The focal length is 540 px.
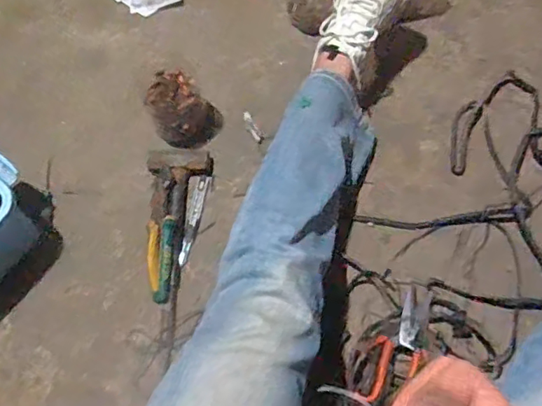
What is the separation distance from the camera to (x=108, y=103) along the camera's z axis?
3.049ft

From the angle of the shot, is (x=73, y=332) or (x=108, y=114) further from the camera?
(x=108, y=114)

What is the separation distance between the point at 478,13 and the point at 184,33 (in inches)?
20.54

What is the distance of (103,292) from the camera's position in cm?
84.5

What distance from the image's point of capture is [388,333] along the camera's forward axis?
77.1 cm

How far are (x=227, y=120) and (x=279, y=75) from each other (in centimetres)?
13.1

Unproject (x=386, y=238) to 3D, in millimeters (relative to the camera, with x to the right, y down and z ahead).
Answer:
(181, 56, 848)

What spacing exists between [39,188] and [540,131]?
82.3cm

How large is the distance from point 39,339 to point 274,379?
45.5 centimetres

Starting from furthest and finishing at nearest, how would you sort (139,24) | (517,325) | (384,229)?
(139,24)
(384,229)
(517,325)

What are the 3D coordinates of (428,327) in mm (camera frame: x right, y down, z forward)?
(226, 179, 774)

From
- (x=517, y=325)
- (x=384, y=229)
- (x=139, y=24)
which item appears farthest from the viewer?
(x=139, y=24)

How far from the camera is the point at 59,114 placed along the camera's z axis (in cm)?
94.0

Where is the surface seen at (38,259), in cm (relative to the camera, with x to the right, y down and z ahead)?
(-37.7, 9.2, 87.6)

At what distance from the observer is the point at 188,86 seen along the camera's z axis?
2.779ft

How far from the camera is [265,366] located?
0.555m

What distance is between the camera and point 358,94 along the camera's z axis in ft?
2.748

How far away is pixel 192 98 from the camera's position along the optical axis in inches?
33.47

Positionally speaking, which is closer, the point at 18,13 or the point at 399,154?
the point at 399,154

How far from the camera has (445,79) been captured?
0.915 m

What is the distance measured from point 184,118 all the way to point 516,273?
0.558 m

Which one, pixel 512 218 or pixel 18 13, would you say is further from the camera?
pixel 18 13

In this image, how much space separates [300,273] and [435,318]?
0.862 feet
